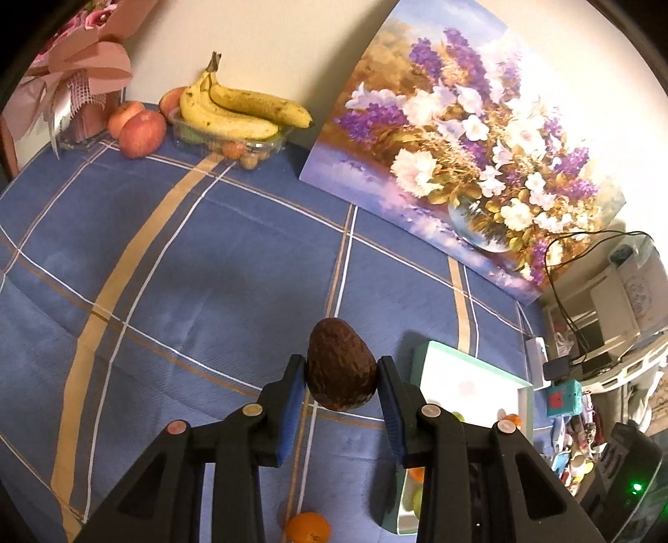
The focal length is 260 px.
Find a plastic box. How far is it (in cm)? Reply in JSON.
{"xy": [200, 140], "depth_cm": 28.6}
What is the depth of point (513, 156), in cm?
27.9
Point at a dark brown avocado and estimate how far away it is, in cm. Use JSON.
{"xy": [339, 369], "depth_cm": 10.1}
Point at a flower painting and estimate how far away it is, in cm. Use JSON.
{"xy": [459, 141], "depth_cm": 28.5}
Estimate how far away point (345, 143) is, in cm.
31.0
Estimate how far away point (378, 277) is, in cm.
32.7
